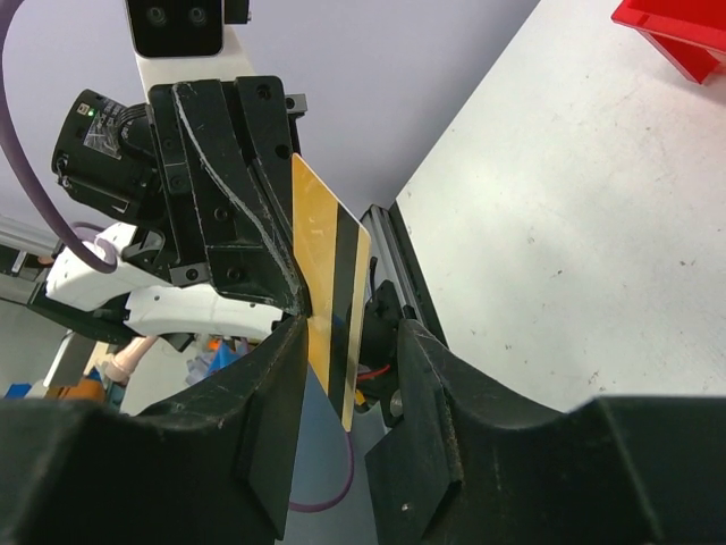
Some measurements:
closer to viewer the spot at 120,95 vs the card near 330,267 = the card near 330,267
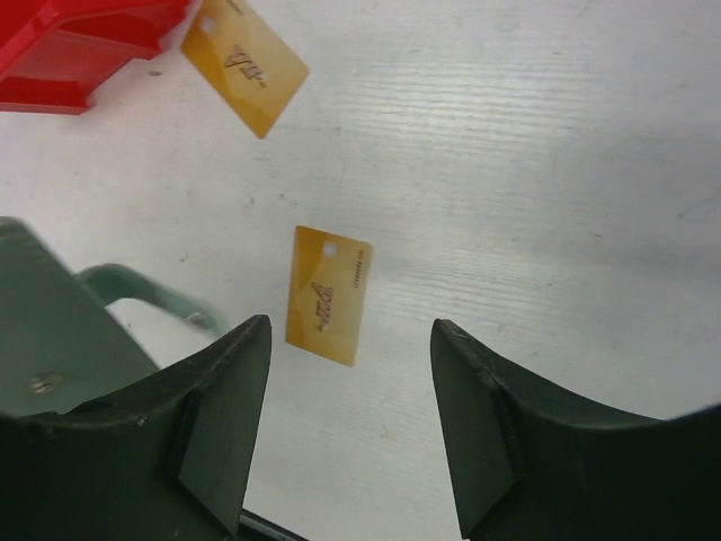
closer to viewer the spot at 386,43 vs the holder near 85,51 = the spot at 386,43
